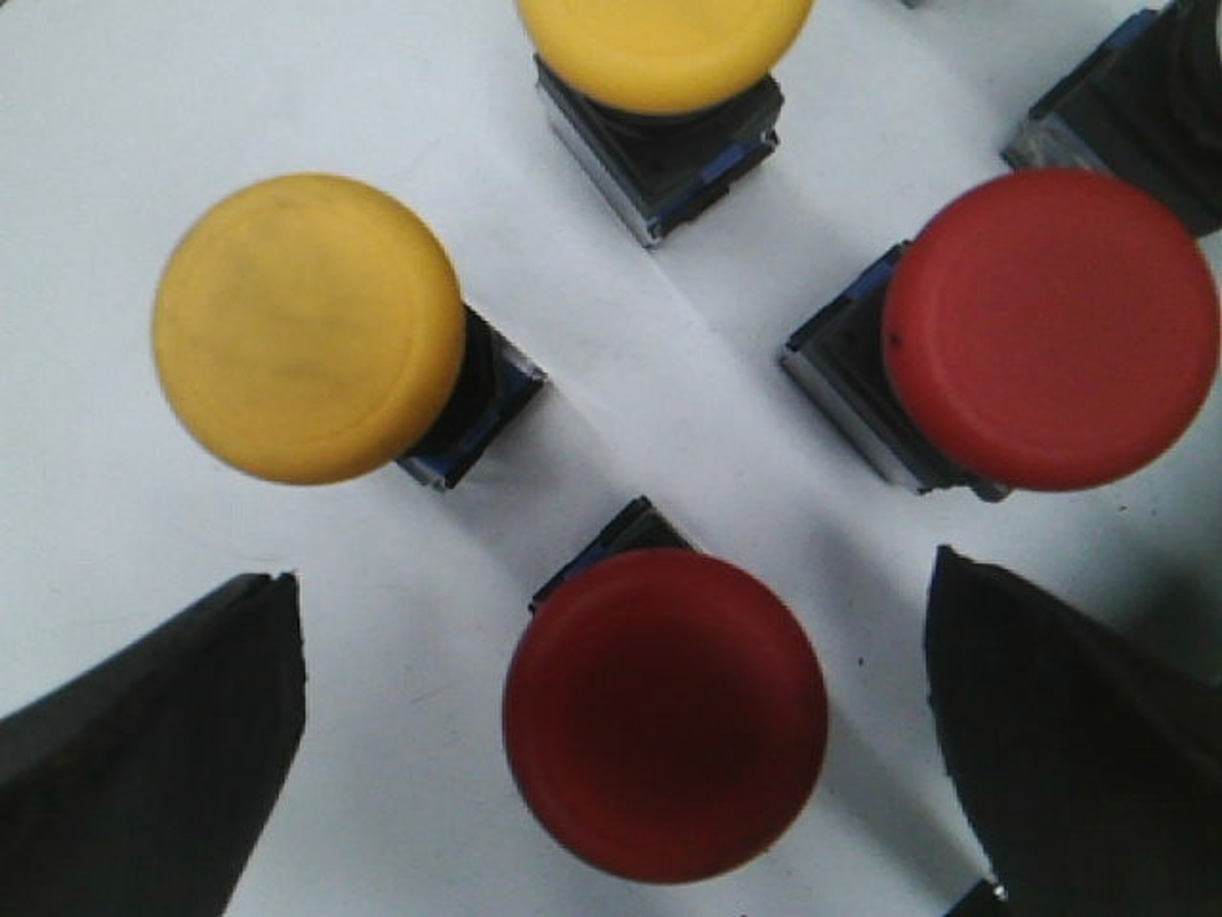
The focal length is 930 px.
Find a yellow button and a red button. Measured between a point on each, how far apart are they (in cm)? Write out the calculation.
Yellow button: pixel (312, 316), depth ≈ 11.3 cm
Red button: pixel (669, 698), depth ≈ 11.0 cm
Gap in the image plane ≈ 6.2 cm
Depth gap = 11.3 − 11.0 = 0.3 cm
Straight-line distance = √(gap in the image plane² + depth gap²) = √(6.2² + 0.3²) = 6.2 cm
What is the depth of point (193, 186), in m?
0.191
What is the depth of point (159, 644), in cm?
8.2
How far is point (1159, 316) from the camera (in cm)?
10.9
